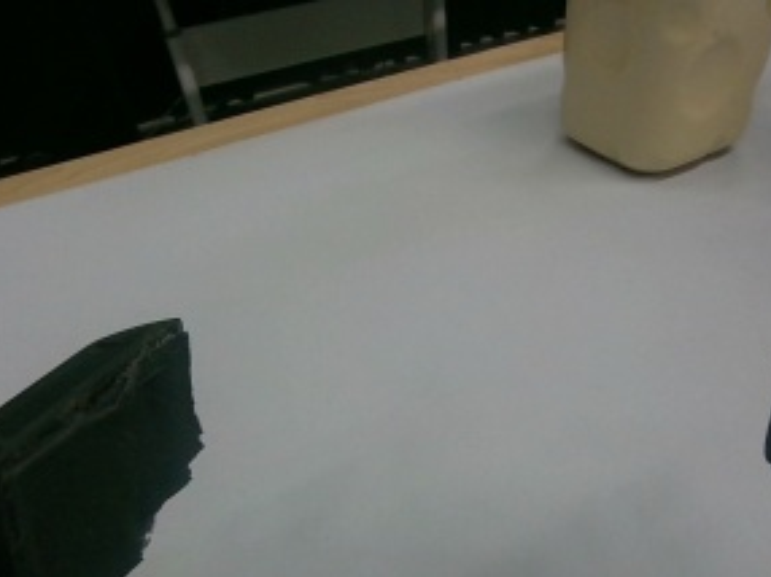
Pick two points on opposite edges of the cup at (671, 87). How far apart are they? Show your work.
Physical size ~ 9.6 cm
Edges: (564, 87), (756, 87)
Apparent size = 756 - 564 = 192 px
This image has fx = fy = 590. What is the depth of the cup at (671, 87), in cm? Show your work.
Depth = focal length * physical size / apparent size = 590 * 9.6 / 192 = 29.5 cm
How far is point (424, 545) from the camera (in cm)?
16.6
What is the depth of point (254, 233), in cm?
29.6
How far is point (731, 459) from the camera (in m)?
0.181
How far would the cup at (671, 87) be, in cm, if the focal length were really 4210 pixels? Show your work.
Depth = focal length * physical size / apparent size = 4210 * 9.6 / 192 = 210.5 cm
